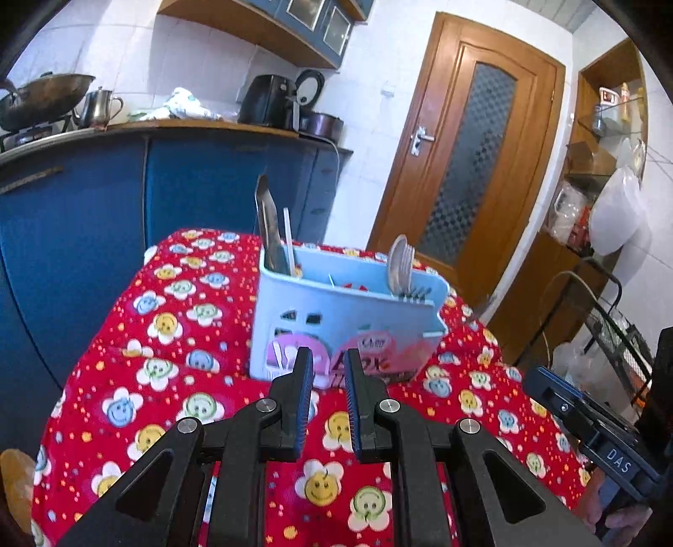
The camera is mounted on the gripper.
How far is the red flowered tablecloth at (176, 337) from where the picture was taken? Answer: ~24 centimeters
So how far away from us is the spot at pixel (419, 314) in this picture? Answer: ~21 centimeters
Work out whether the spot at pixel (404, 264) or the spot at pixel (180, 378) is the more distant one. Answer: The spot at pixel (404, 264)
Please tell me the depth of the spot at pixel (273, 153) as seen from the camera. Answer: ~83 centimeters
I need to know which of the spot at pixel (210, 146) and the spot at pixel (363, 474) is farther from the camera. Answer: The spot at pixel (210, 146)
I'd like the distance from the camera to the spot at pixel (386, 312). Answer: ~20 centimeters
In three-dimensional space, how far apart are the spot at pixel (273, 153) and the red flowered tablecloth at (176, 337)? Answer: ~80 centimeters
